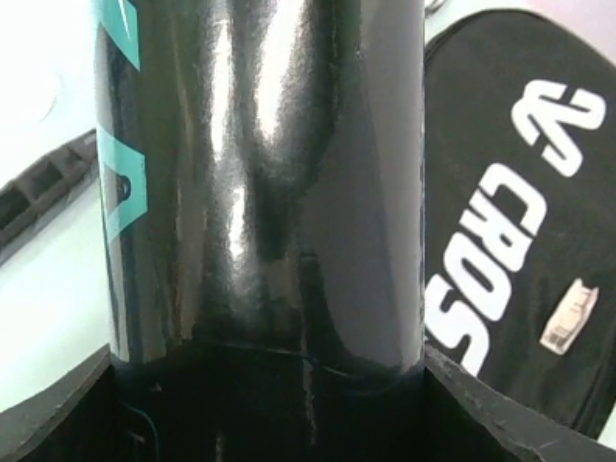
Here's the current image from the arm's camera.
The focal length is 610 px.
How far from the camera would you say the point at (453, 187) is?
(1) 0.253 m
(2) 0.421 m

2

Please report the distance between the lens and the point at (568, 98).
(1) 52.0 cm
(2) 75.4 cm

1

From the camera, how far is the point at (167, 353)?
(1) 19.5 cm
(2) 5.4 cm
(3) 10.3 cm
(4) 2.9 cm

3

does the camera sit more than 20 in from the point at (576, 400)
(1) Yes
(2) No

2

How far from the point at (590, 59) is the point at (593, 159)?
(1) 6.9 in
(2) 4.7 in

2

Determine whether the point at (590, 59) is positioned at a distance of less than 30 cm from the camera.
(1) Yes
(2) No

2

